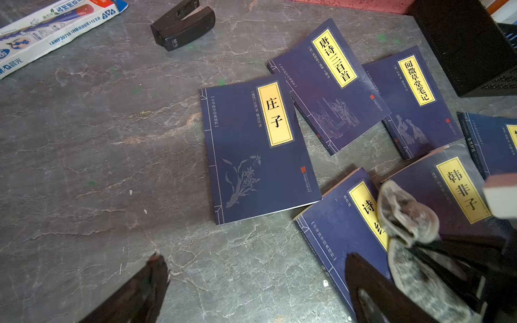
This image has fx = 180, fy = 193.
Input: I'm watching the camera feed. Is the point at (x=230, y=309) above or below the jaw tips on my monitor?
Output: below
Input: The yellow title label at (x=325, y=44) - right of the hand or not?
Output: yes
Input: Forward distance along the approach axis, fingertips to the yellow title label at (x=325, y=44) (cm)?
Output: around 30.2 centimeters
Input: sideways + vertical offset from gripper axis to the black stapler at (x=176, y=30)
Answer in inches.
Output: 4.9 inches to the left, 5.1 inches up
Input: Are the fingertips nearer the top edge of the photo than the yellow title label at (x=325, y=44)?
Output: no
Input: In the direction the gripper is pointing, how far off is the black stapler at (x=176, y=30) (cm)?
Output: around 27.4 centimeters
